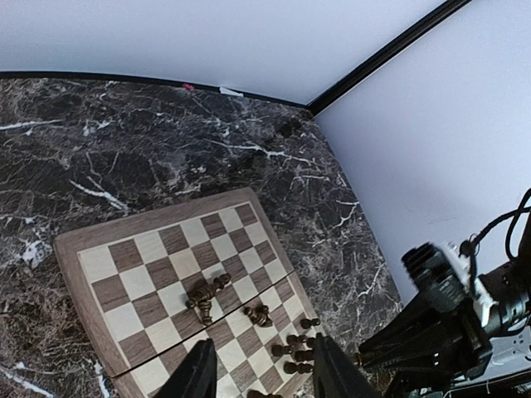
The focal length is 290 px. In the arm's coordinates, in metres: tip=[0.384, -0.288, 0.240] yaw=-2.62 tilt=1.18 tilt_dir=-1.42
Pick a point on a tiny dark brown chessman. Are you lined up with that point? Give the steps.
Tiny dark brown chessman: pixel (279, 350)
Where the gripper would land if lowered straight down: (125, 356)
Gap right in the picture ~ 0.185 m
Gap up in the picture ~ 0.025 m
Picture right, in the arm's axes = (cos(yaw), sin(yaw)) = (cos(-2.62), sin(-2.62)) = (-0.867, -0.498)
Picture up, in the arm's axes = (-sin(yaw), cos(yaw)) = (0.498, -0.867)
Move = gap right * picture right + gap up * picture up = 0.185 * (-0.867, -0.498) + 0.025 * (0.498, -0.867) = (-0.148, -0.114) m
New position = tip + move = (0.384, -0.288) + (-0.148, -0.114) = (0.236, -0.402) m
Length of the move = sqrt((-0.148)**2 + (-0.114)**2) = 0.187 m
Lined up (within 0.02 m)? 0.187 >= 0.02, so no
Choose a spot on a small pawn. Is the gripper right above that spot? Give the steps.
Small pawn: pixel (307, 323)
Where the gripper would land if lowered straight down: (125, 356)
Gap right in the picture ~ 0.237 m
Gap up in the picture ~ 0.065 m
Picture right, in the arm's axes = (cos(yaw), sin(yaw)) = (cos(-2.62), sin(-2.62)) = (-0.867, -0.498)
Picture up, in the arm's axes = (-sin(yaw), cos(yaw)) = (0.498, -0.867)
Move = gap right * picture right + gap up * picture up = 0.237 * (-0.867, -0.498) + 0.065 * (0.498, -0.867) = (-0.173, -0.174) m
New position = tip + move = (0.384, -0.288) + (-0.173, -0.174) = (0.211, -0.462) m
Length of the move = sqrt((-0.173)**2 + (-0.174)**2) = 0.245 m
Lined up (within 0.02 m)? 0.245 >= 0.02, so no
